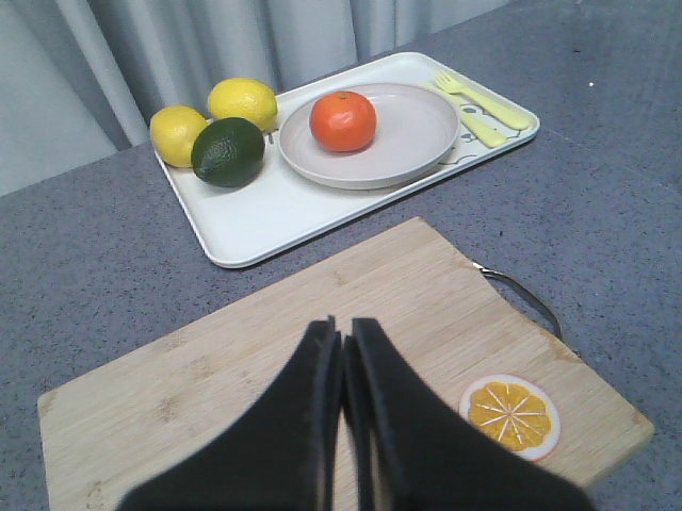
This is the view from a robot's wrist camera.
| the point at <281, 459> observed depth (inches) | 2.6 |
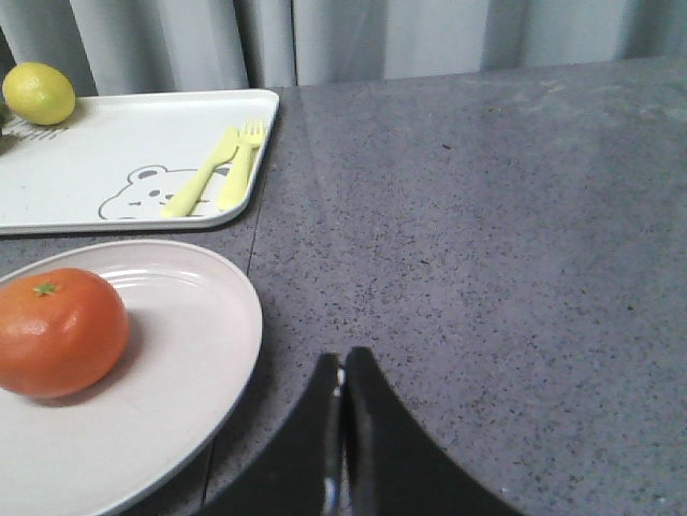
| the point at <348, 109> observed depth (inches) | 23.1 |
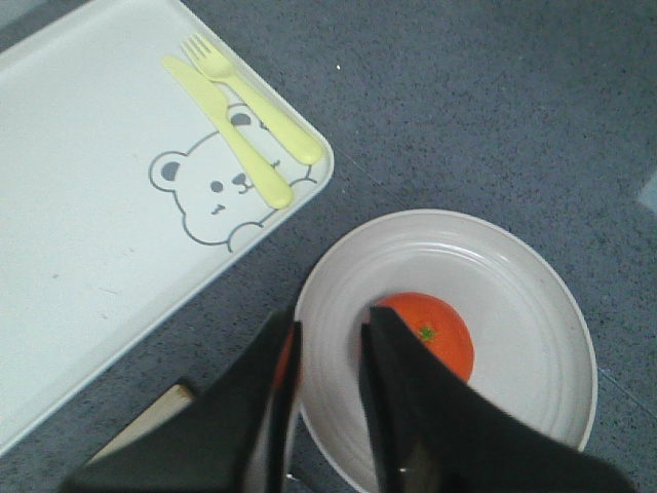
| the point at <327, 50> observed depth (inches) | 17.8 |
